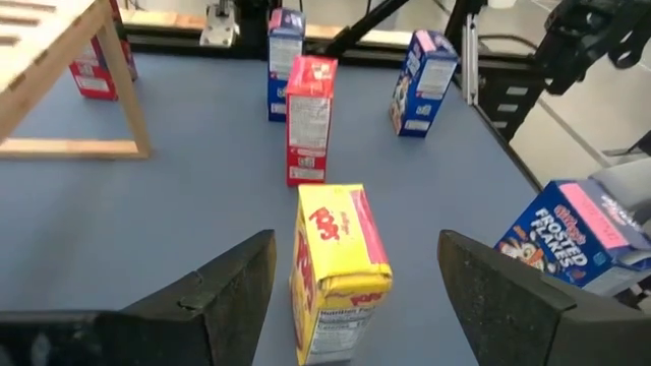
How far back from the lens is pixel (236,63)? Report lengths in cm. 53.8 cm
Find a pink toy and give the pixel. The camera can't see the pink toy from here.
